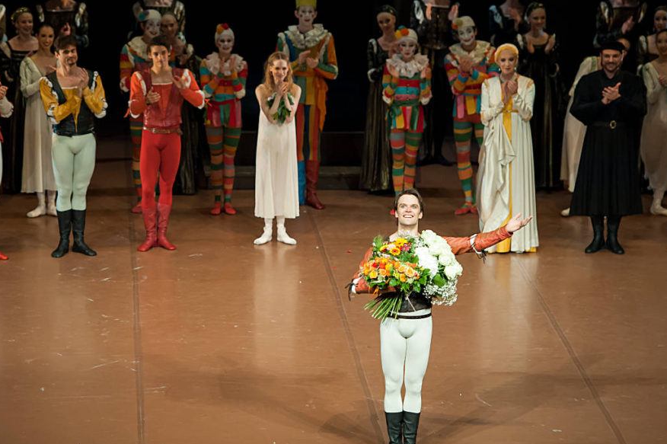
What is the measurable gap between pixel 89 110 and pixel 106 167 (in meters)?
6.07

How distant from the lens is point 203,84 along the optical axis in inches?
688

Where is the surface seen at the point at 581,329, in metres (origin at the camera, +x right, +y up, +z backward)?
(1.44, -0.62, -13.07)

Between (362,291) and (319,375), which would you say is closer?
(362,291)

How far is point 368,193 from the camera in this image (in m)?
19.7

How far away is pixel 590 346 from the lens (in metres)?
12.5

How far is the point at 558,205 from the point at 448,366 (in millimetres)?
7157

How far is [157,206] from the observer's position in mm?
16192

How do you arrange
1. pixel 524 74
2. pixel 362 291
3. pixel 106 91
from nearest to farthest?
1. pixel 362 291
2. pixel 524 74
3. pixel 106 91

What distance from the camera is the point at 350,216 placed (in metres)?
18.1

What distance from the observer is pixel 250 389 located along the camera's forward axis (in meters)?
11.3

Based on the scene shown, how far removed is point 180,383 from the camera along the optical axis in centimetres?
1144

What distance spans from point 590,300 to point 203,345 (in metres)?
2.80

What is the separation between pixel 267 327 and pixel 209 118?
15.2ft

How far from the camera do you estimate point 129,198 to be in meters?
19.2

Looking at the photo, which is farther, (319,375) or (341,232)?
(341,232)

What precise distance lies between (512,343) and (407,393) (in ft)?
10.2

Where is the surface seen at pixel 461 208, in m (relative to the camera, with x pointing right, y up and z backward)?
(1.04, 0.11, -18.28)

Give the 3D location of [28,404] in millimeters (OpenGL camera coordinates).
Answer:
(-1479, -883, -10869)

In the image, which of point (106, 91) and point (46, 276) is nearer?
point (46, 276)

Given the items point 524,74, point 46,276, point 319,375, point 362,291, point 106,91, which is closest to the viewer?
point 362,291

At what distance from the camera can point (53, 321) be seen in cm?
1319

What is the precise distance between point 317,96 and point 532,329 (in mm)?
5700
